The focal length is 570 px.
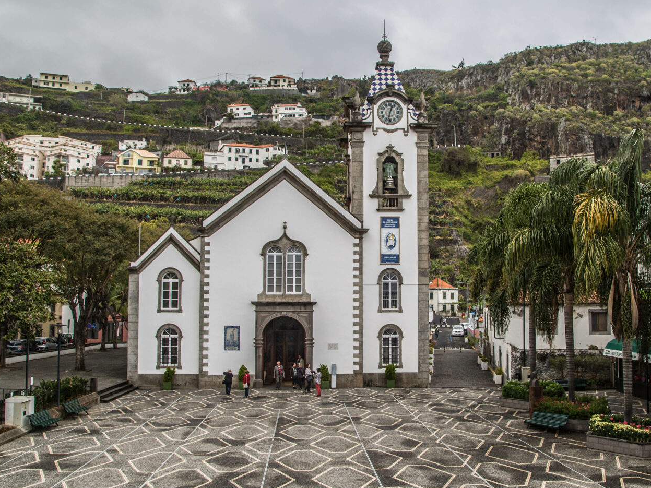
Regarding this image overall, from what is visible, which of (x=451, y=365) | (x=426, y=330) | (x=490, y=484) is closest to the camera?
(x=490, y=484)

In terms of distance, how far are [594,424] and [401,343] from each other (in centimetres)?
1384

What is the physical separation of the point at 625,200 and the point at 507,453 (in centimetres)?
812

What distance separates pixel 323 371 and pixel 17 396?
13148mm

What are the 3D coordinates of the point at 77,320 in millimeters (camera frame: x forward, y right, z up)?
(37545, -15472, -4834)

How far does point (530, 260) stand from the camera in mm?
18773

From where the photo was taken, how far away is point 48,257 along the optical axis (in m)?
31.6

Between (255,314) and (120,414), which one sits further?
(255,314)

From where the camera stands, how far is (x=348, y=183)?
31422 millimetres

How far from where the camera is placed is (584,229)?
47.4 feet

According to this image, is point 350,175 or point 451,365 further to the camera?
point 451,365

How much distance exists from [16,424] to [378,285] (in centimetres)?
1655

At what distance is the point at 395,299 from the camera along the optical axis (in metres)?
29.5

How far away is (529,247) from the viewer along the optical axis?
17800 millimetres

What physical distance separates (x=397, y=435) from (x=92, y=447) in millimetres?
9334

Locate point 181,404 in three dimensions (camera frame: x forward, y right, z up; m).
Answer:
(24.98, -6.07, -6.90)

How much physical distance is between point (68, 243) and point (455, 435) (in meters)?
24.1

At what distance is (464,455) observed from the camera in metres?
15.8

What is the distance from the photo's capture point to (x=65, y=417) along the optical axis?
22010 millimetres

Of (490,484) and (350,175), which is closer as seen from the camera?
(490,484)

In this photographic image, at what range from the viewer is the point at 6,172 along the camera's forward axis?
24130 mm

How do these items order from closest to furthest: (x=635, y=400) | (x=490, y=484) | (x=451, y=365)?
(x=490, y=484), (x=635, y=400), (x=451, y=365)

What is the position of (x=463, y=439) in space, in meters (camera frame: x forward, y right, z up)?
(17.68, 4.42, -6.27)
